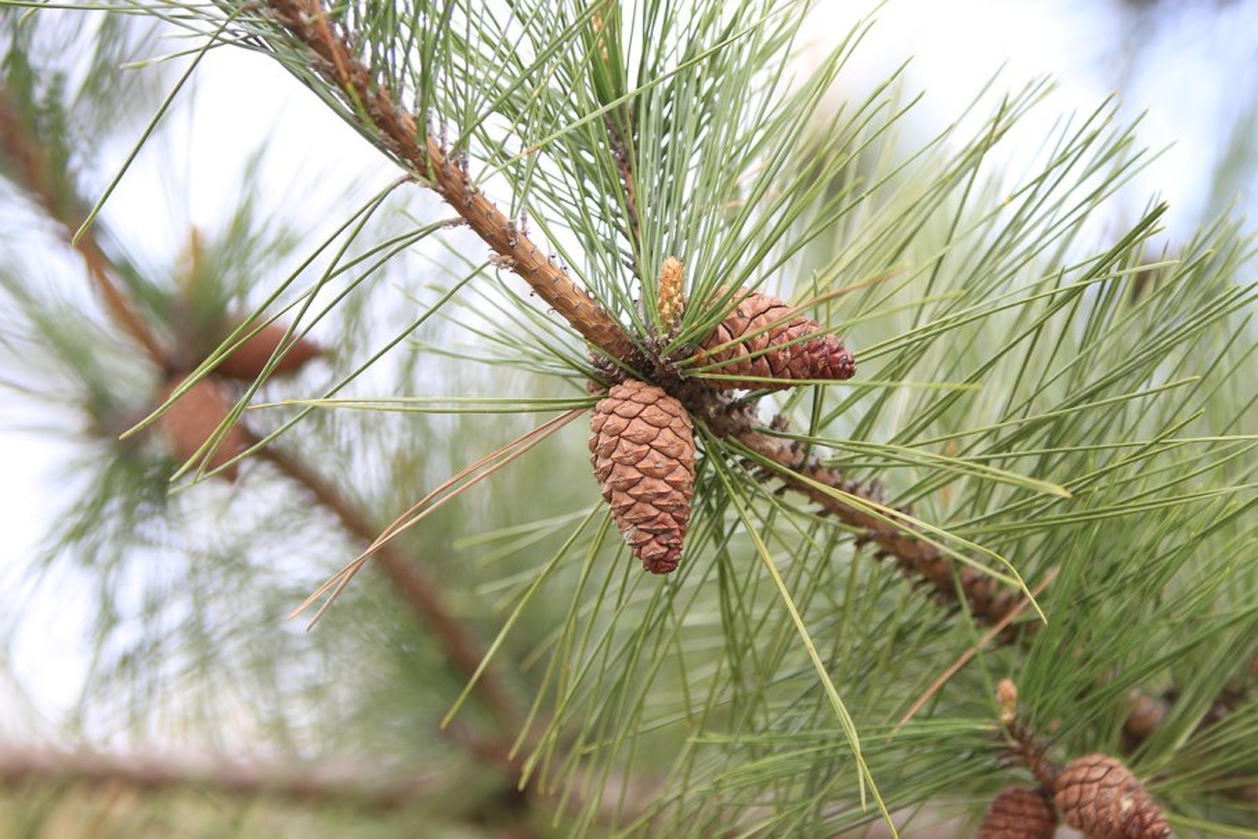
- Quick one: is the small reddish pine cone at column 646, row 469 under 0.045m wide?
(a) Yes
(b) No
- a
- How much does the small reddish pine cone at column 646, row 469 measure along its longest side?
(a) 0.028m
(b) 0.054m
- b
